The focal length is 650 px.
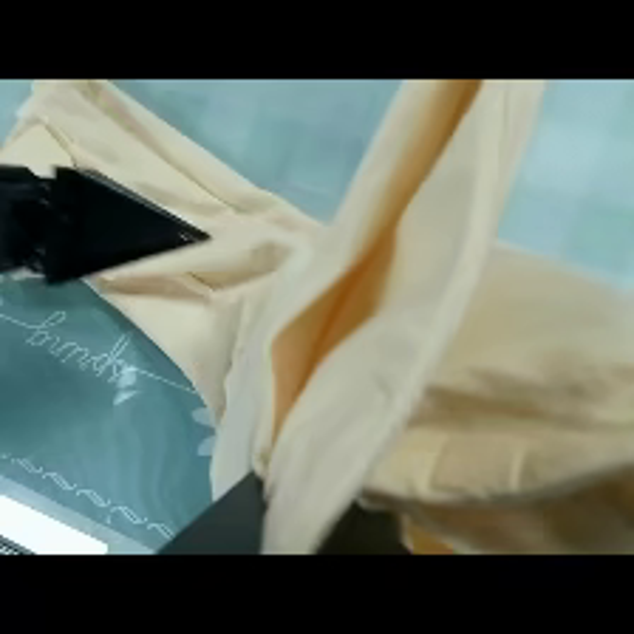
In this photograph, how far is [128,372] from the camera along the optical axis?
53.4 cm

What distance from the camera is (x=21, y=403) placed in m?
0.57

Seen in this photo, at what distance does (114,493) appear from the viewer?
0.54 metres

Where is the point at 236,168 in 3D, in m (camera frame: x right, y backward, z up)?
(-0.030, -0.493, 0.140)

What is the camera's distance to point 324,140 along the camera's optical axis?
0.47 m

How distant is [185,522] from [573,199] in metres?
0.37

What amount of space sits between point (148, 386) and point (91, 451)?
7.8 cm

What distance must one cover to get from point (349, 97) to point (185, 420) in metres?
0.27

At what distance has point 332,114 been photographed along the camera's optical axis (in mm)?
465

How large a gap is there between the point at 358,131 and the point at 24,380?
13.68 inches

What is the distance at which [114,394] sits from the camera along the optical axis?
53.9 centimetres

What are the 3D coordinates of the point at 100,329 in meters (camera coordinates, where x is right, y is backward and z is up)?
(-0.146, -0.541, 0.019)

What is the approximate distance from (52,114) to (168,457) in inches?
11.54

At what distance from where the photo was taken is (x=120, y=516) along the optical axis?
0.54m

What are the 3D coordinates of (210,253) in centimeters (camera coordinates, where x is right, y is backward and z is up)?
(-4.6, -46.5, 7.1)

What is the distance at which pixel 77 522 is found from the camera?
55.5cm

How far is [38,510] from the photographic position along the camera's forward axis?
1.861ft

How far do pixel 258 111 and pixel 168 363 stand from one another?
20.6cm
